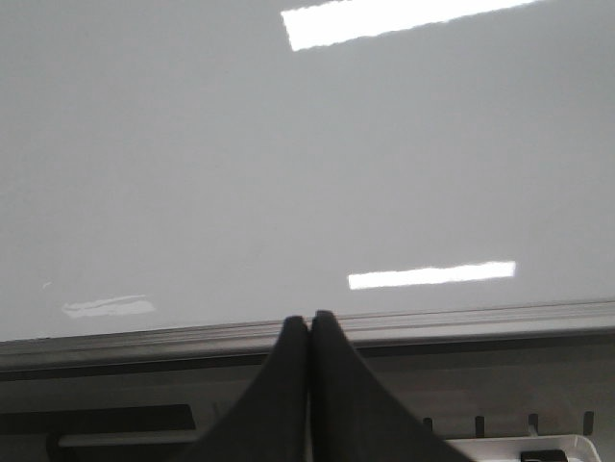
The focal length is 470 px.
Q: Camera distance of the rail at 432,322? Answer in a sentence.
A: The distance between the lens and the rail at 432,322 is 30.7 cm.
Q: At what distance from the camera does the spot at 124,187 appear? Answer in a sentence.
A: The spot at 124,187 has a depth from the camera of 36.2 cm.
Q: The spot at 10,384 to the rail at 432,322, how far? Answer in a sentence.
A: Between the spot at 10,384 and the rail at 432,322, the distance is 32.7 cm.
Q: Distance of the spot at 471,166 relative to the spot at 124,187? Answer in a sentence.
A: The direct distance between the spot at 124,187 and the spot at 471,166 works out to 25.5 cm.
